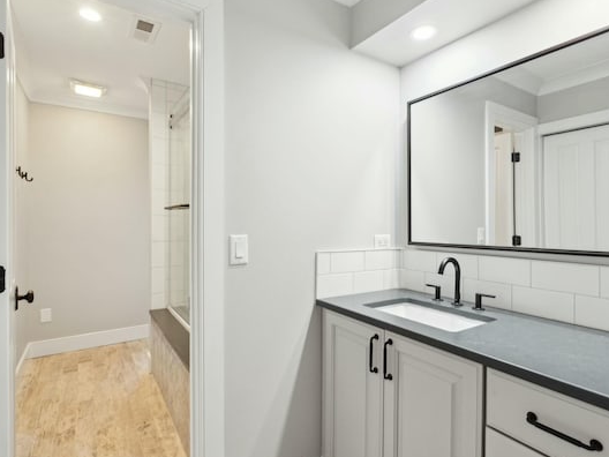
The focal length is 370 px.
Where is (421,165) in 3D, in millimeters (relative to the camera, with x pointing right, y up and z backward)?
(627, 336, -1928)

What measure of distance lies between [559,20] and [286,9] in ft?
3.62

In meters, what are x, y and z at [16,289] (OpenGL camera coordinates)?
(-1.03, -0.22, -1.36)

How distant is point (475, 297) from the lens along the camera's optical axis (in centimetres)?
160

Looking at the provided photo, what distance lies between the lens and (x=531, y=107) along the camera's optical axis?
4.77 ft

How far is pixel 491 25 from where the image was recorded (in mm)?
1562

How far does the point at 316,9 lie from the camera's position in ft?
5.66

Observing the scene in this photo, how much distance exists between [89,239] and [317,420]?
2990 mm

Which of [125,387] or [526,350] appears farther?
[125,387]

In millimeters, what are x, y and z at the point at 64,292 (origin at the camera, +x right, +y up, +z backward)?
(-2259, -600, -3569)

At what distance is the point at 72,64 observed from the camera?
274cm

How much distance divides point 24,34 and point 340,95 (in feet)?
6.71

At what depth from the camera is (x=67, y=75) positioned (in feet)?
9.68

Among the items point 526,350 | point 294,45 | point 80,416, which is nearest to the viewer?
point 526,350

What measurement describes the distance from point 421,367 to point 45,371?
324 centimetres

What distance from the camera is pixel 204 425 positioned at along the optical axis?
146cm

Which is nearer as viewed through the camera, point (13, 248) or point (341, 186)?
point (13, 248)

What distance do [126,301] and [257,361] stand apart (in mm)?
2791

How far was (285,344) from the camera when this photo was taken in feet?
5.46

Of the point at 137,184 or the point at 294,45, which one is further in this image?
the point at 137,184

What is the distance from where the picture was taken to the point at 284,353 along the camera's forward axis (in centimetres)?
166

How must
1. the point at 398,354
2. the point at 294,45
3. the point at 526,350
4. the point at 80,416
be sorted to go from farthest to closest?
the point at 80,416, the point at 294,45, the point at 398,354, the point at 526,350

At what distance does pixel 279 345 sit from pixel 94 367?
93.2 inches
